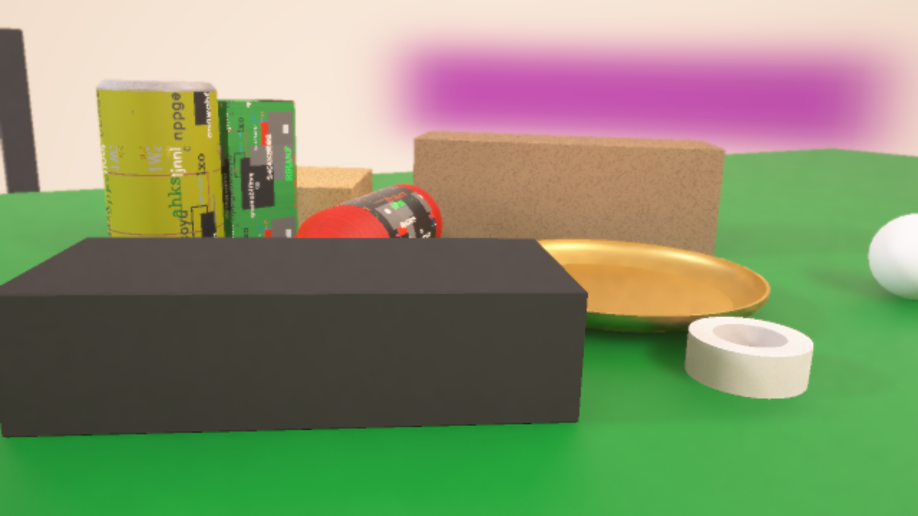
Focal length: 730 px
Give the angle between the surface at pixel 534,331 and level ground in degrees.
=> About 90 deg.
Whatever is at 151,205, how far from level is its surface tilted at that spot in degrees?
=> About 90 deg.
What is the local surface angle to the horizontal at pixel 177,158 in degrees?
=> About 90 deg.
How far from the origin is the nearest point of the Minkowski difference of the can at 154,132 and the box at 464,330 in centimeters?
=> About 8 cm.
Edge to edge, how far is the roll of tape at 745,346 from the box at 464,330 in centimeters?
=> About 6 cm.
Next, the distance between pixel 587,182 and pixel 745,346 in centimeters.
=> About 26 cm.
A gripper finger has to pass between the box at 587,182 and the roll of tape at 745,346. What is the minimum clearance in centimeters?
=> About 21 cm.
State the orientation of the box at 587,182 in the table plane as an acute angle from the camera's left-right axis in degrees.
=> About 6 deg.
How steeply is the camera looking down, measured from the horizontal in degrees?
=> About 14 deg.
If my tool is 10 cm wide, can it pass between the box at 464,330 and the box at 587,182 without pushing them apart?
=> Yep.
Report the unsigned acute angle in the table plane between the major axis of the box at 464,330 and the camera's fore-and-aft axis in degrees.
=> About 83 deg.
